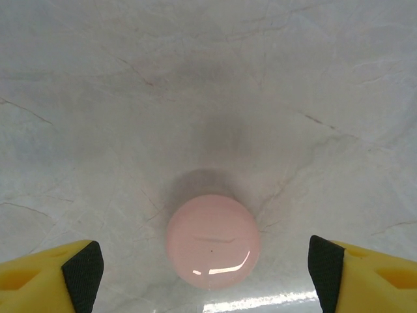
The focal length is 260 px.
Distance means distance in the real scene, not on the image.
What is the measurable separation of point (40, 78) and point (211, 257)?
137mm

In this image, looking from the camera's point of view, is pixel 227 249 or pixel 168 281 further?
pixel 168 281

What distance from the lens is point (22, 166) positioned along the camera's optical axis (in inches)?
5.86

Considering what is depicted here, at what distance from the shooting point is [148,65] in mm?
141

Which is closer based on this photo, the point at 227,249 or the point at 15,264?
the point at 15,264

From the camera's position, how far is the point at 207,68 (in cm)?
13.9

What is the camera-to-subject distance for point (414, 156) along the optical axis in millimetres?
138

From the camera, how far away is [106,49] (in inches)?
5.56

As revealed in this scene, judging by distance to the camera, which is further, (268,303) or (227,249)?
(268,303)

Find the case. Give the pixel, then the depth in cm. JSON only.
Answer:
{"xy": [214, 242], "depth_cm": 12.7}

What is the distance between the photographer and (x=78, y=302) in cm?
7.8

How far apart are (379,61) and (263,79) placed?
6.2cm

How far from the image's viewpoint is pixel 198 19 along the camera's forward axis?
0.451 feet

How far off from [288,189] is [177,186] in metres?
0.062

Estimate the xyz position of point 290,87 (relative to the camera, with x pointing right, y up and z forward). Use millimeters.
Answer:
(46, 38, 138)

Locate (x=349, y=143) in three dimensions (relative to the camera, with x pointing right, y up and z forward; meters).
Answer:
(0.079, 0.008, 0.139)

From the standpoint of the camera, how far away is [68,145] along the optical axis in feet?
0.481

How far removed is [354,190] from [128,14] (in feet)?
0.519
